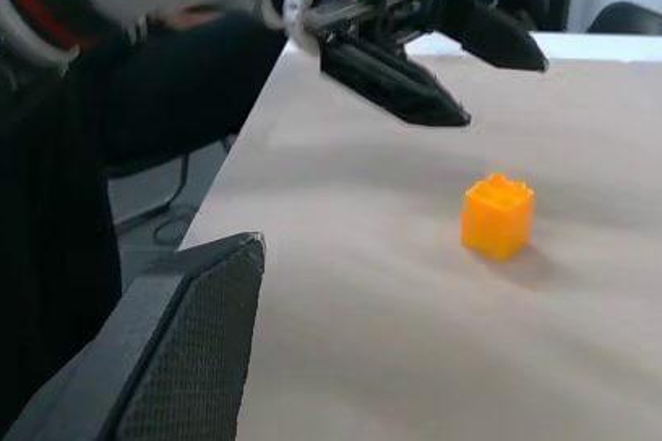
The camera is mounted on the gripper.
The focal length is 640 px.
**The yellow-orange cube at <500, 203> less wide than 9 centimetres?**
yes

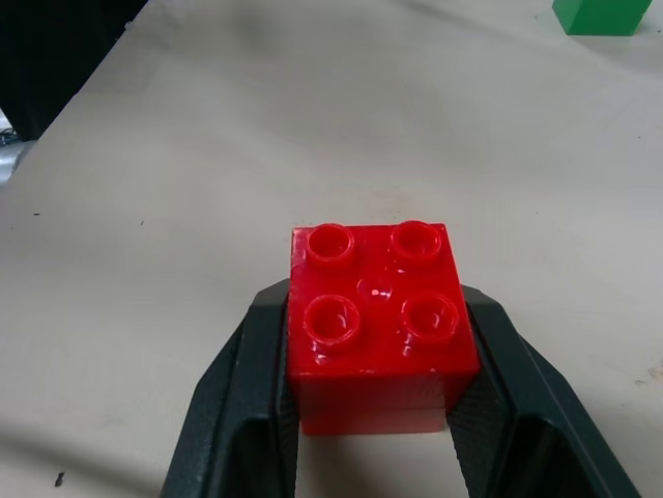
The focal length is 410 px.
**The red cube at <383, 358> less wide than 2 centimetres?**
no

